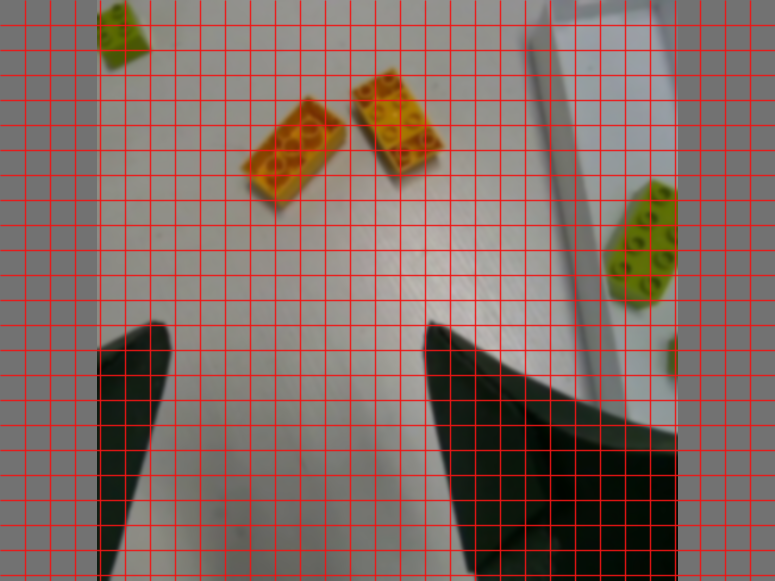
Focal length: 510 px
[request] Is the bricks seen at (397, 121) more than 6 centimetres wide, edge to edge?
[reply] no
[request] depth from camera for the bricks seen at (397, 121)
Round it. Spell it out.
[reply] thirty-one centimetres
